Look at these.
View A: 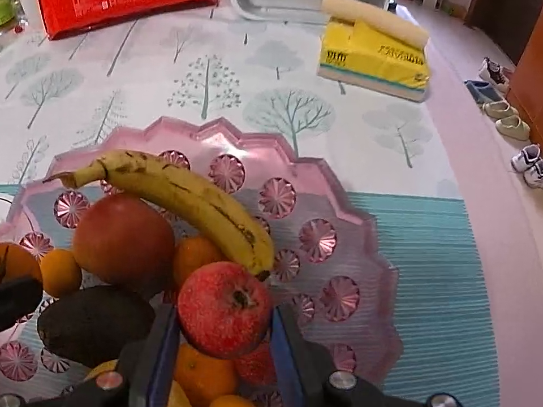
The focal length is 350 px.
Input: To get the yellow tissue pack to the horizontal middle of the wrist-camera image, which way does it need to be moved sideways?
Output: left
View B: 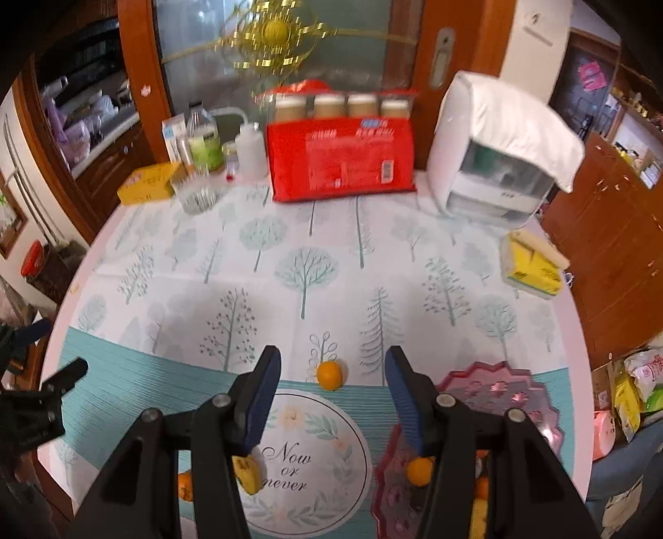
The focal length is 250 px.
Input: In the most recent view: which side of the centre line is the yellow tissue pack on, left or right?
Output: left
